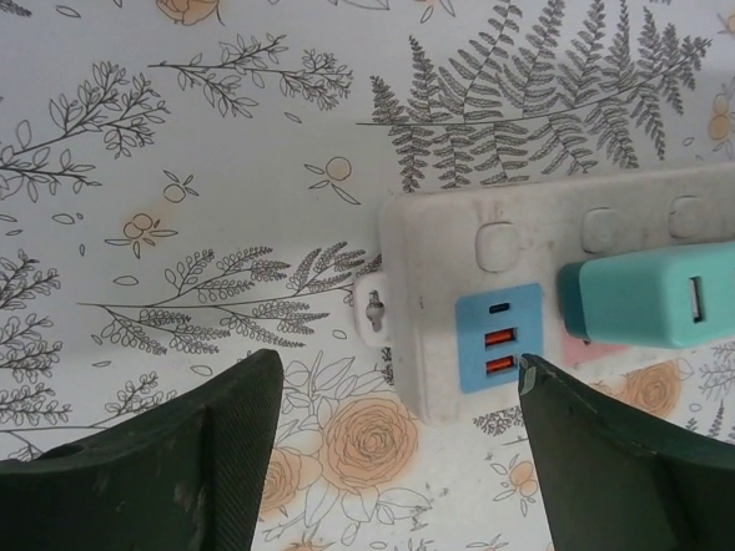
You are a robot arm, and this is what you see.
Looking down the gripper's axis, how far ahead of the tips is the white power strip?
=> Around 1.2 inches forward.
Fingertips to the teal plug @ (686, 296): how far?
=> approx 3.2 inches
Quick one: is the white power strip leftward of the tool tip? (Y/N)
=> N
